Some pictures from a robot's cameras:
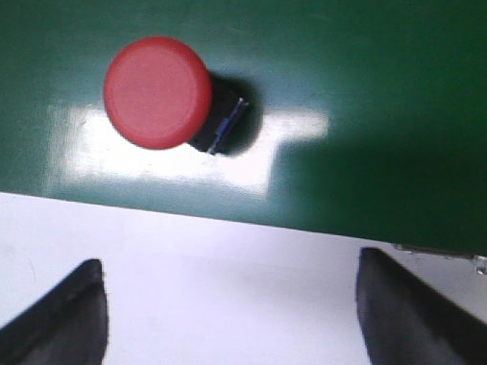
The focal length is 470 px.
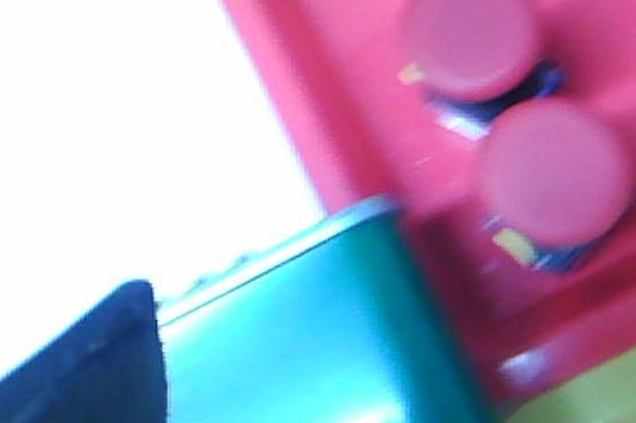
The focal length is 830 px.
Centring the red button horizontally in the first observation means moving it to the right.
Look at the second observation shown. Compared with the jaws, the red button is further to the right in the image.
